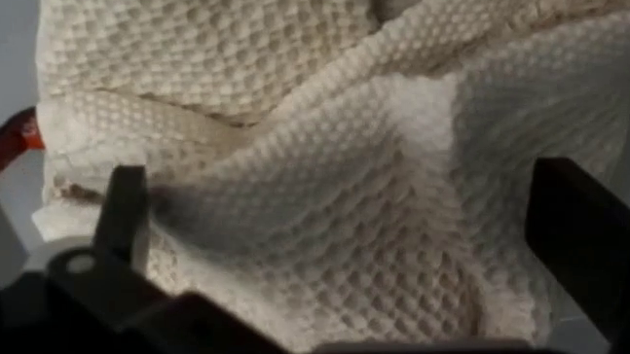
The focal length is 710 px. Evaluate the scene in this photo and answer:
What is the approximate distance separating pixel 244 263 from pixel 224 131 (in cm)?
3.0

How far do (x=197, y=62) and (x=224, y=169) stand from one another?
2.5 centimetres

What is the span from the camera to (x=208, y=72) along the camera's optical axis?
15.6 cm

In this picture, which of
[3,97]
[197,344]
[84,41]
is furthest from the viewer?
[3,97]

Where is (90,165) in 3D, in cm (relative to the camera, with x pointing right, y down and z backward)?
(-5.2, -0.2, -16.1)

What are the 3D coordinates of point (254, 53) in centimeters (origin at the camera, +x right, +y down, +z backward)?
(-1.3, -2.7, -15.5)

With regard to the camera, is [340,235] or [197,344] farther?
[340,235]

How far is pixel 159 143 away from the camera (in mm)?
154

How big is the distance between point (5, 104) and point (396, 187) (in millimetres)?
113

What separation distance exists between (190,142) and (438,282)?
0.065m

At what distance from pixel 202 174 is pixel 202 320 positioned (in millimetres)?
62

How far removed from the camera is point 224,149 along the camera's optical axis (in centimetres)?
15.7

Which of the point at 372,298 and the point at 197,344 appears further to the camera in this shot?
the point at 372,298

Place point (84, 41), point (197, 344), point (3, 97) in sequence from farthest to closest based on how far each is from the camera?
1. point (3, 97)
2. point (84, 41)
3. point (197, 344)

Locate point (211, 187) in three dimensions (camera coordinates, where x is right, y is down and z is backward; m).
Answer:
(-0.022, 0.002, -0.150)

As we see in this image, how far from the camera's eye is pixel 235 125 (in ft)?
0.544

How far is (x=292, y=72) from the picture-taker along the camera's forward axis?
6.32 inches

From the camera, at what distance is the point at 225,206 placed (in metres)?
0.152

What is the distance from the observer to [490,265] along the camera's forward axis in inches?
6.60

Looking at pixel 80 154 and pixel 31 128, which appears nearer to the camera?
pixel 80 154

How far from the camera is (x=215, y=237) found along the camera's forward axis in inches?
6.08

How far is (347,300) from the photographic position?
166mm
